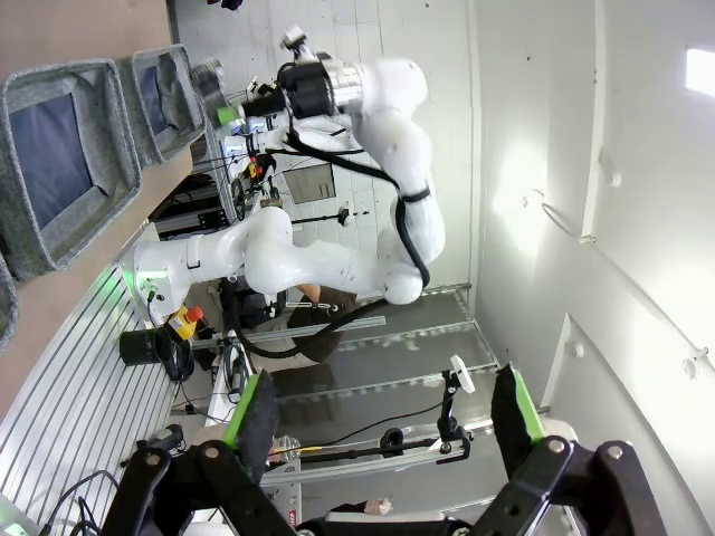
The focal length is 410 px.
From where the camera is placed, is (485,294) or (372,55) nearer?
(372,55)

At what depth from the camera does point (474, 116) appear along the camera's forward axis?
3.81 meters

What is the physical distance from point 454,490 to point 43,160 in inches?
118.20

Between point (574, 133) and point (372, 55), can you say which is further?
point (372, 55)

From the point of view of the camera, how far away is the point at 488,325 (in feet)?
13.29

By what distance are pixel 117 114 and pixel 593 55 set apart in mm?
2445

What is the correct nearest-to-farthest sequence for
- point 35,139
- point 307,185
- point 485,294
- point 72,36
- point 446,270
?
1. point 35,139
2. point 72,36
3. point 307,185
4. point 485,294
5. point 446,270

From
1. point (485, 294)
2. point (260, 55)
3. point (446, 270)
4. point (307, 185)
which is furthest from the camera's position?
point (446, 270)

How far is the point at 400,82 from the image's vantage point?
0.61 m

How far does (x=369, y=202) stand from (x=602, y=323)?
256.8 cm

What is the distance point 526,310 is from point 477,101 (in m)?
2.11

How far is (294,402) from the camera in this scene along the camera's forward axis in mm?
3354

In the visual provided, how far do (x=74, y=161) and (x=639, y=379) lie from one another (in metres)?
2.49

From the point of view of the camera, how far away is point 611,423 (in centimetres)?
211.4

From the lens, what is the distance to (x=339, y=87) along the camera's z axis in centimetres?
58.5

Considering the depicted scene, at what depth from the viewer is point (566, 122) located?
2317 millimetres

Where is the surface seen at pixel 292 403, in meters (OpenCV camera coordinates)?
(-0.588, 1.118, 3.341)

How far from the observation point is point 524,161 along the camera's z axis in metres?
3.00

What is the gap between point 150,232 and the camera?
992 mm

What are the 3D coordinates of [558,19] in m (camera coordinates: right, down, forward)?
(1.329, -1.712, 2.113)

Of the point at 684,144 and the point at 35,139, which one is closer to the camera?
the point at 35,139

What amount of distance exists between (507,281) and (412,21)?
2651 millimetres

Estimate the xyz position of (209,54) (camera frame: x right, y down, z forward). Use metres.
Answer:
(-1.452, -2.114, 3.314)
